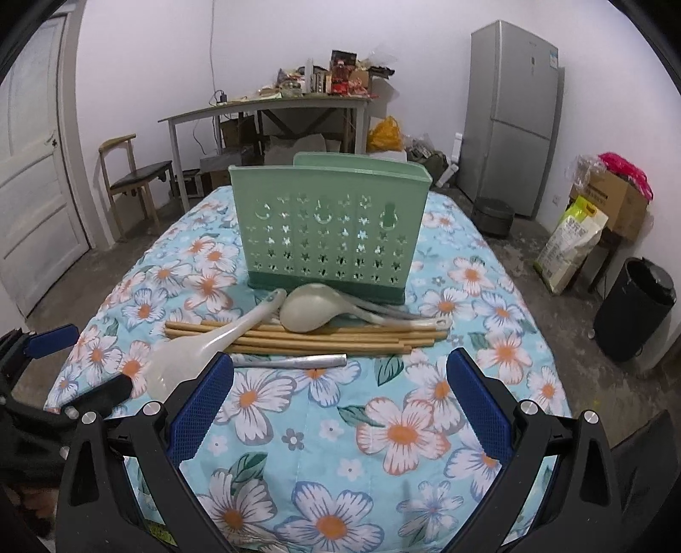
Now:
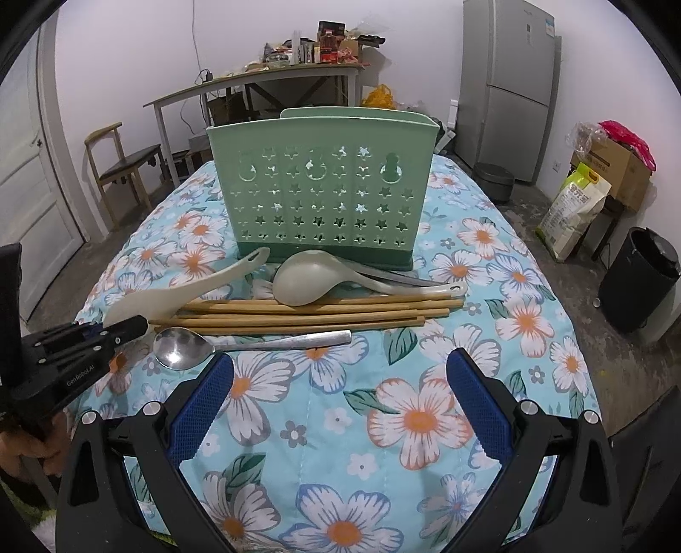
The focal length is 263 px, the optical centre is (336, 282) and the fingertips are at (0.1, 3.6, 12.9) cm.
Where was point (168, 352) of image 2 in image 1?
[182, 364]
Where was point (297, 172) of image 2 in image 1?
[307, 215]
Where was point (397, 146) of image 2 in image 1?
[395, 197]
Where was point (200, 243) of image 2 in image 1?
[214, 269]
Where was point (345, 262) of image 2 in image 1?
[344, 296]
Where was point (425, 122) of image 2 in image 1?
[421, 176]
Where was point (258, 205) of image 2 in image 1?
[270, 240]
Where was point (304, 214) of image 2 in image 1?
[310, 251]
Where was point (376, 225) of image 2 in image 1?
[374, 264]
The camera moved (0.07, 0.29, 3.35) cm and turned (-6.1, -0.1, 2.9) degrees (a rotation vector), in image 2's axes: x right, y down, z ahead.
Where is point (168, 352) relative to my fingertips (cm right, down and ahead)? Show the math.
In image 1: (182, 364)
Lens distortion: too large to triangulate
Depth by eye ≈ 17.7 cm
Right of the camera ≈ -13.8 cm
Down from the camera ≈ 5.8 cm
From the fingertips = (right, down, depth) - fingertips = (-13.8, 5.8, 17.7) - (0.1, 3.6, 12.9) = (-13.9, 2.2, 4.8) cm
Between the fingers? no
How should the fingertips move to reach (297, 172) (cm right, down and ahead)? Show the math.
In image 1: (307, 215)
Lens distortion: too large to triangulate
Depth by eye ≈ 20.1 cm
Right of the camera ≈ -3.2 cm
Down from the camera ≈ -9.0 cm
From the fingertips = (right, down, depth) - fingertips = (-3.2, -9.0, 20.1) - (0.1, 3.6, 12.9) = (-3.3, -12.6, 7.2) cm
Between the fingers? no
